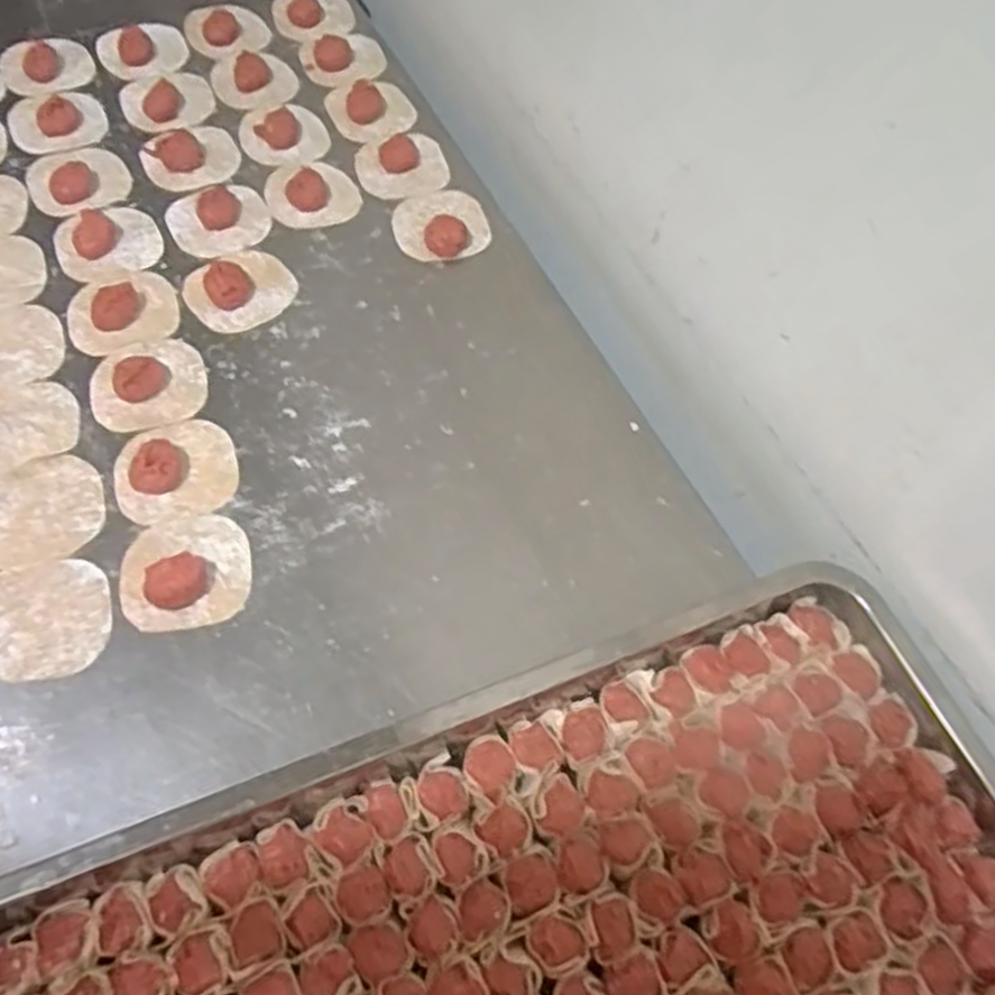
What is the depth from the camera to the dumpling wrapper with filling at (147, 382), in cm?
63.8
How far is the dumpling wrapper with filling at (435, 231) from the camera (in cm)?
74.8
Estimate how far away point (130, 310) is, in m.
0.67
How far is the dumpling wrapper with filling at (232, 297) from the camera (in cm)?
70.0
